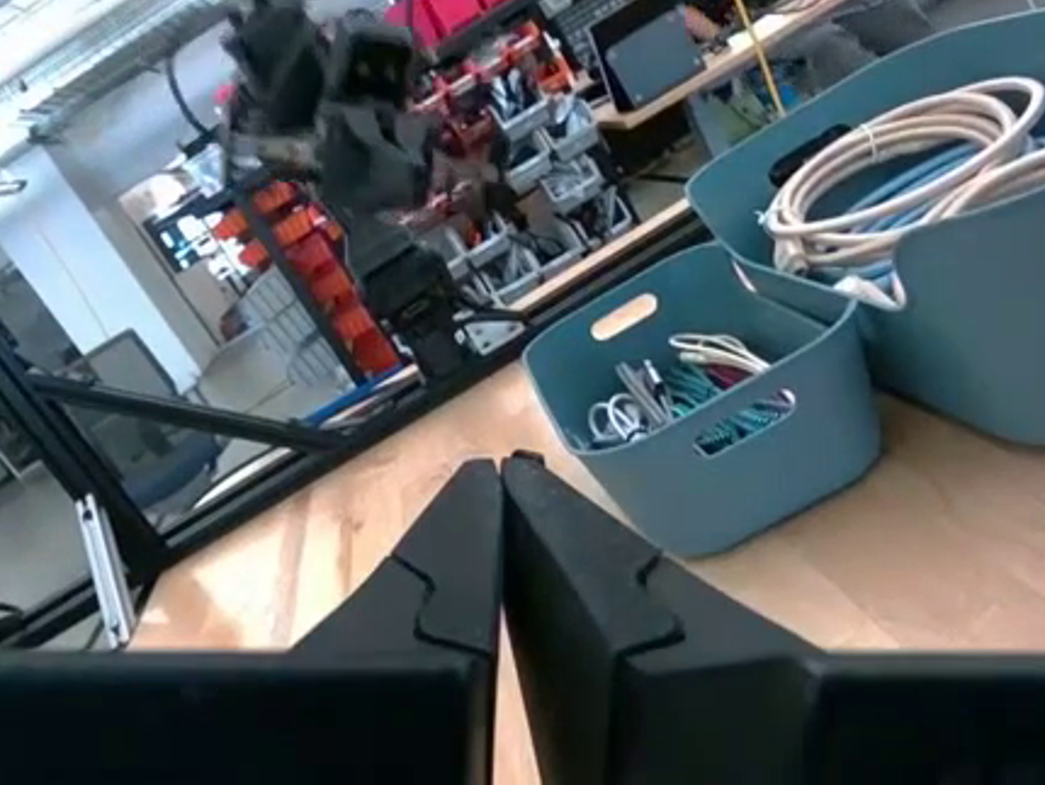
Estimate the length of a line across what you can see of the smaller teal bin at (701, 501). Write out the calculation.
Physical size ≈ 13.1 cm
Opposite edges: (587, 466), (856, 316)
Apparent size = √((856 − 587)² + (466 − 316)²) = 308 px
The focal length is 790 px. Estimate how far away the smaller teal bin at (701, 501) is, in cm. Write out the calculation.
Distance from the camera = focal length × physical size / apparent size = 790 × 13.1 / 308 = 33.6 cm
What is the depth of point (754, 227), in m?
0.501
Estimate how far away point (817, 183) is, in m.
0.494
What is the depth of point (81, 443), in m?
0.767
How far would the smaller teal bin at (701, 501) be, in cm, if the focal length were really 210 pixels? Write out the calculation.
Distance from the camera = focal length × physical size / apparent size = 210 × 13.1 / 308 = 8.9 cm
